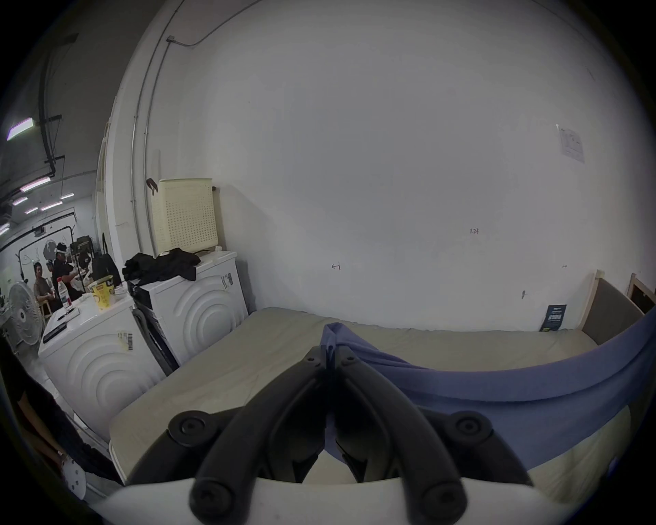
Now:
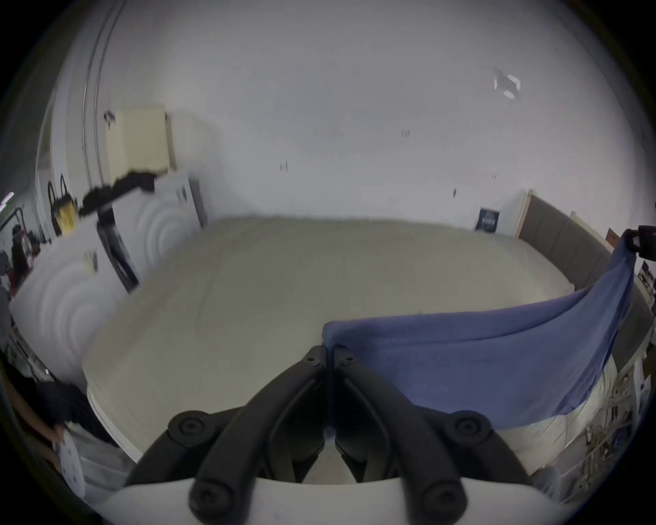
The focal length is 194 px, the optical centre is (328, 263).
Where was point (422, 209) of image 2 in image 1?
[491, 315]
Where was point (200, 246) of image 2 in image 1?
[241, 340]
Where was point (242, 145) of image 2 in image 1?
[292, 236]
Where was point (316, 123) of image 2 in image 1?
[374, 217]
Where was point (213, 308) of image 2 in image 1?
hidden
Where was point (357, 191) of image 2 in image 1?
[419, 298]
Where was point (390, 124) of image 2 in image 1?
[459, 216]
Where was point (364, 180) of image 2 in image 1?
[428, 286]
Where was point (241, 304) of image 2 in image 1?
hidden
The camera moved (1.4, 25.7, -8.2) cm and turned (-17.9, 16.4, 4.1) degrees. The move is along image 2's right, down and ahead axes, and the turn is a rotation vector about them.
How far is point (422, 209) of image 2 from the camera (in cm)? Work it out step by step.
Match in image 1: (491, 315)
Lens distortion: too large to triangulate
Estimated depth ≈ 101.9 cm
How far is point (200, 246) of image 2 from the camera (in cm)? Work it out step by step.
Match in image 1: (241, 340)
Lens distortion: too large to triangulate
Estimated depth ≈ 90.0 cm
